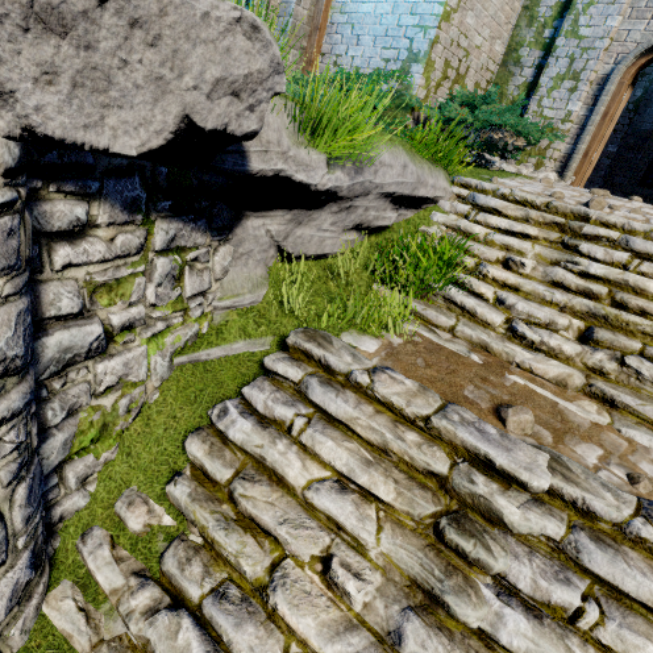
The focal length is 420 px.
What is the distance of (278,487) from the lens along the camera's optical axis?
3.52m

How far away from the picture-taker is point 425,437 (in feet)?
12.3

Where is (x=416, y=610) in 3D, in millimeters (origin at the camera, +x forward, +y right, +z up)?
(2908, 600, -1930)

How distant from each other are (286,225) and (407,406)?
8.29ft

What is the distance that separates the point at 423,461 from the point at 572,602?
1.24 meters

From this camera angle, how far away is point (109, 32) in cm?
214

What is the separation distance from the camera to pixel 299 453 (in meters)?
3.68

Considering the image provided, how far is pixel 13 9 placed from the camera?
187 cm

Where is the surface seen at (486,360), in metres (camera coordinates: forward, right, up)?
(4.89, 1.77, -0.38)

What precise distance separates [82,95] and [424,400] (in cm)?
341

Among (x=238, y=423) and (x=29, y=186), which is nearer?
(x=29, y=186)

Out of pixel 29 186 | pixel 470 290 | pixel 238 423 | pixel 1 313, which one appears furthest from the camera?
pixel 470 290

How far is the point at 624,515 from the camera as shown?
3244 millimetres

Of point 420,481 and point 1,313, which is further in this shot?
point 420,481

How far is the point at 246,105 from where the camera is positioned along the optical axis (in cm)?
273

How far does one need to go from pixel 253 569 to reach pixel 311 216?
3.70m

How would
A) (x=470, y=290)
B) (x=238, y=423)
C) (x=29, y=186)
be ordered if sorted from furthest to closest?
(x=470, y=290) > (x=238, y=423) > (x=29, y=186)

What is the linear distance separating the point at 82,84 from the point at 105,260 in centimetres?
125

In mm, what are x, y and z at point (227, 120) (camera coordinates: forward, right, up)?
(2724, -659, 1347)

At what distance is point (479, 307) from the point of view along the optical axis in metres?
5.28

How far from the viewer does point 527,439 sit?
3959 mm

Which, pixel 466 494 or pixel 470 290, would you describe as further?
pixel 470 290

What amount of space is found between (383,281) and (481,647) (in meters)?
4.03
